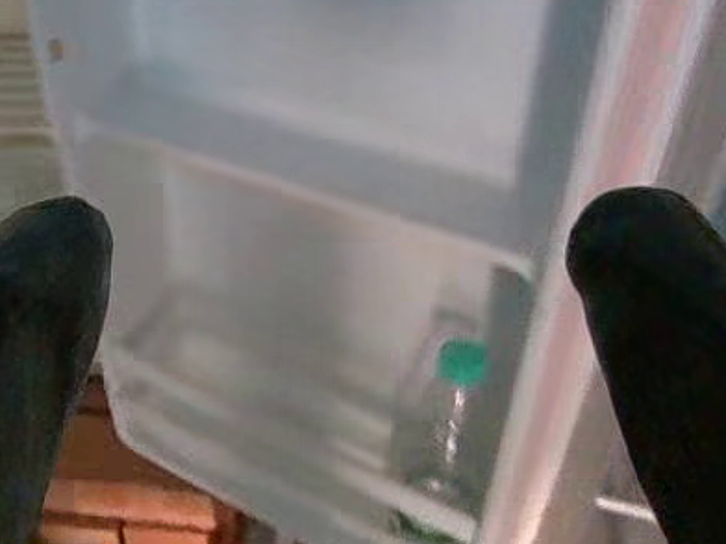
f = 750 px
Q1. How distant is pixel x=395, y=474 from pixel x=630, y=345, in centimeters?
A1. roughly 51.1cm

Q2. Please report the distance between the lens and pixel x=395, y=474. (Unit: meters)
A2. roughly 0.584m

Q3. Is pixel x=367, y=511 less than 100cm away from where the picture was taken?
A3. yep

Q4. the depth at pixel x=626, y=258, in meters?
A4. roughly 0.094m

